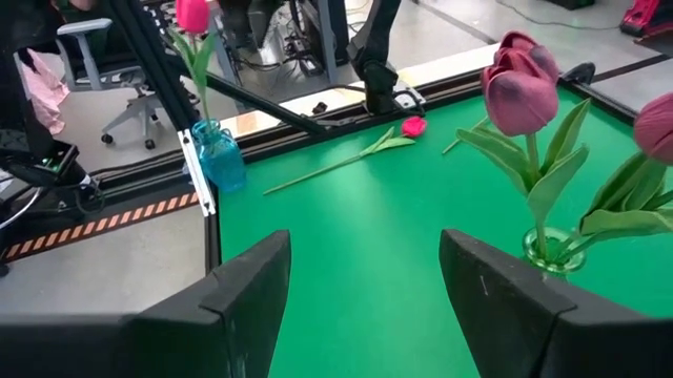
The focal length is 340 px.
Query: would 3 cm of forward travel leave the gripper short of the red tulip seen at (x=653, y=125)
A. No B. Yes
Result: B. Yes
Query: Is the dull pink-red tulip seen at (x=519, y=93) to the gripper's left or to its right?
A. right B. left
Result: A. right
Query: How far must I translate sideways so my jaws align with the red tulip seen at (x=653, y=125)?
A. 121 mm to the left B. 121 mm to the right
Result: B. 121 mm to the right
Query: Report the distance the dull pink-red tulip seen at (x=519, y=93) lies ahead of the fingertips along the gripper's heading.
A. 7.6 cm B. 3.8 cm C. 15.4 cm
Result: A. 7.6 cm
